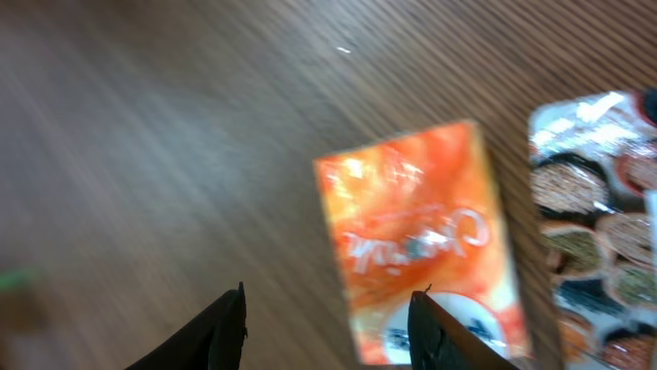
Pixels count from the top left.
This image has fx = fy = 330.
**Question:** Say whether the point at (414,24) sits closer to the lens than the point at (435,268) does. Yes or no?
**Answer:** No

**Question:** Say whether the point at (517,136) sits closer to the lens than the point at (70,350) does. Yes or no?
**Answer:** Yes

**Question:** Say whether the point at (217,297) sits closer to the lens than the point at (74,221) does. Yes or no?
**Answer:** Yes

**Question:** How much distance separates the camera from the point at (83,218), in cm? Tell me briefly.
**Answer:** The depth is 20.3 centimetres.

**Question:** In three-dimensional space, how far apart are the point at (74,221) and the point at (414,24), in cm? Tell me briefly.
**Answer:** I get 22.4 centimetres.

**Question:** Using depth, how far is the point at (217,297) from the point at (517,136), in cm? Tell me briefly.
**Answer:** About 15.2 centimetres.

